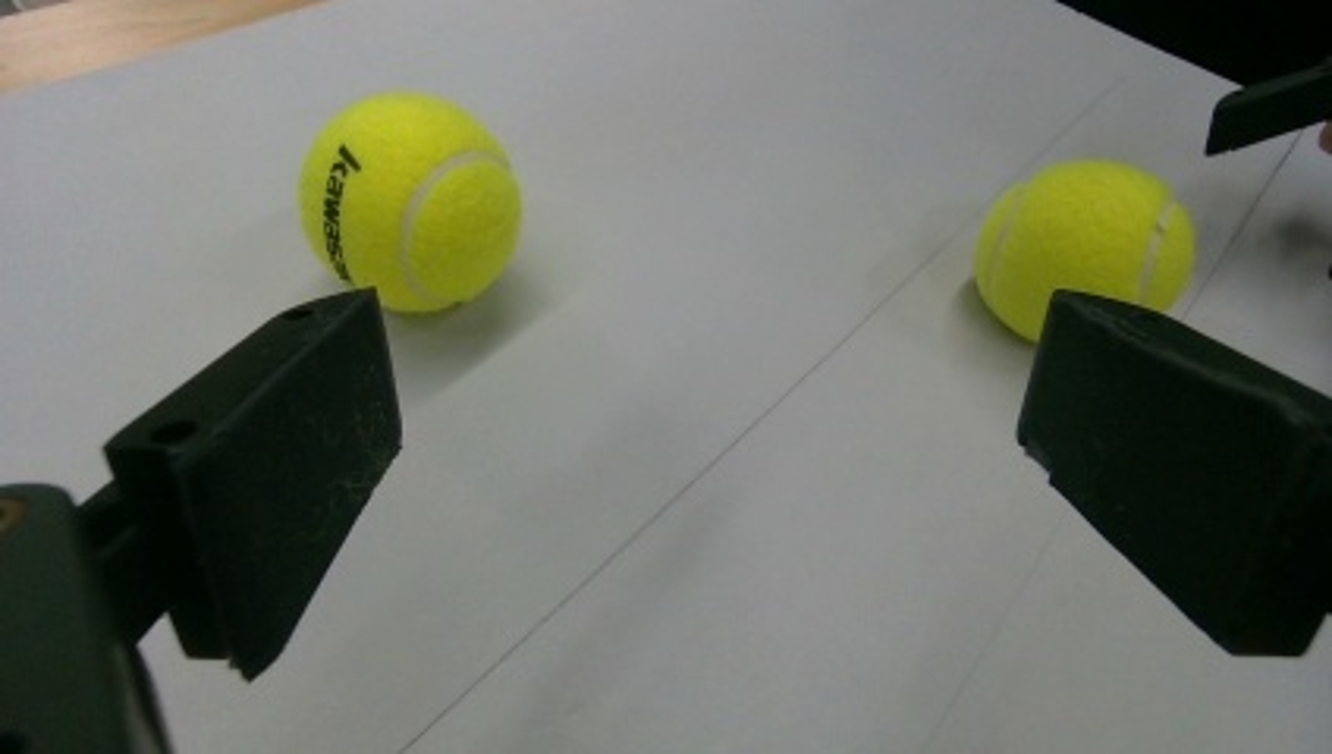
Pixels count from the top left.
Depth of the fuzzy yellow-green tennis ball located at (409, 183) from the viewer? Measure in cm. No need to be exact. 18 cm
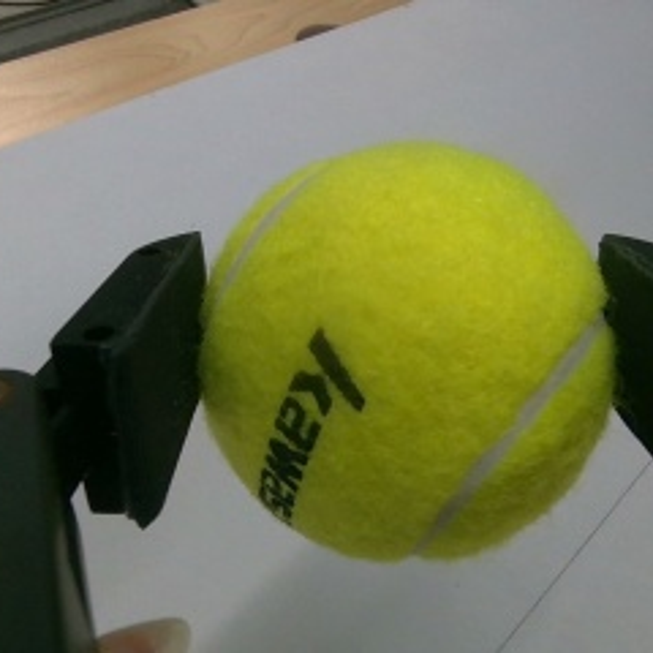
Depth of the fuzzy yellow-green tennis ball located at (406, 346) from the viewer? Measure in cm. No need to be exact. 6 cm
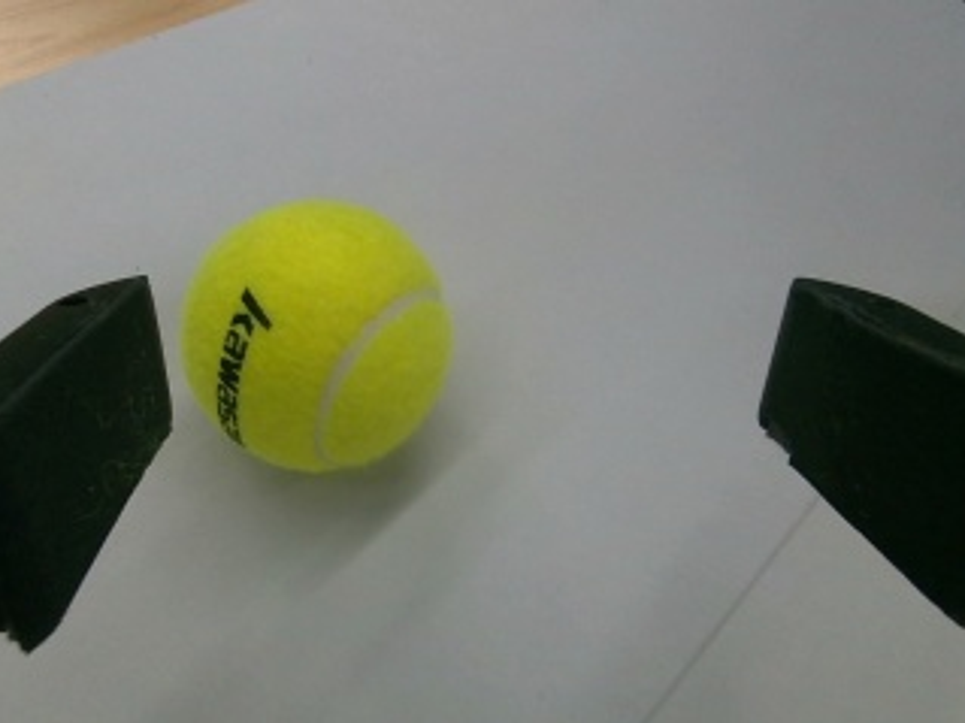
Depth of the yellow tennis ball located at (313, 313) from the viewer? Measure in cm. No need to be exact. 13 cm
